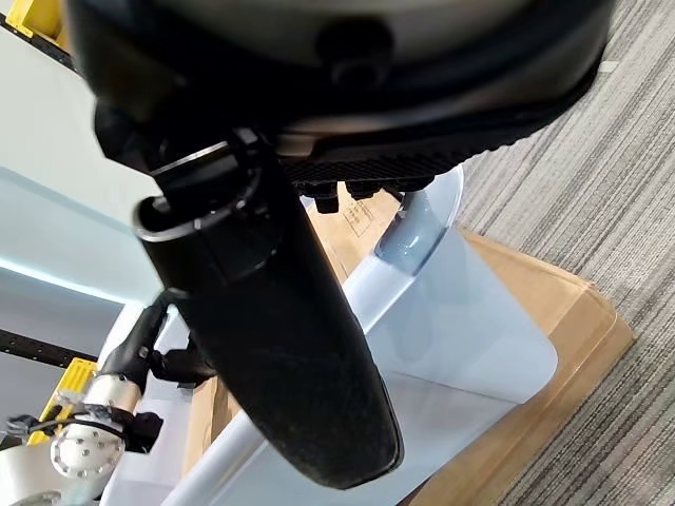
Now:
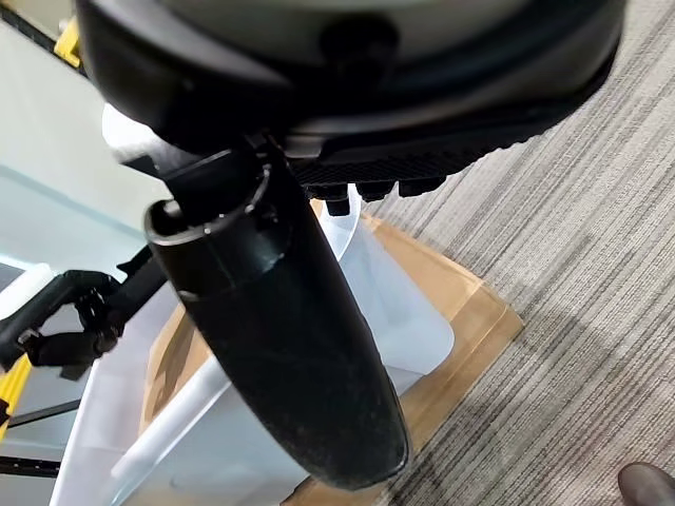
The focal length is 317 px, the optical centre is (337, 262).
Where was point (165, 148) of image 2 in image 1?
moved
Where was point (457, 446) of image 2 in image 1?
[555, 491]
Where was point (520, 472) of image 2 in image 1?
out of view
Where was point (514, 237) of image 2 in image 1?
[607, 232]
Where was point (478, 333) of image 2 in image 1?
[581, 350]
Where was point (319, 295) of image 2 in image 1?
on the gripper
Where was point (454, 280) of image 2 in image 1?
[546, 284]
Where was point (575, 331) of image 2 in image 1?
out of view
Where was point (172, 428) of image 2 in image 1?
[218, 472]
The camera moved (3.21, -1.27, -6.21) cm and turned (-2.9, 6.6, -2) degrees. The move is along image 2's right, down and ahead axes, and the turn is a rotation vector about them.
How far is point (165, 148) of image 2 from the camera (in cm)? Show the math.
In image 1: it moved, so can't triangulate
Depth ≈ 5.9 cm
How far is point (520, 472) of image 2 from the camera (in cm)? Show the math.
In image 1: out of view, so can't triangulate
Depth ≈ 45.9 cm
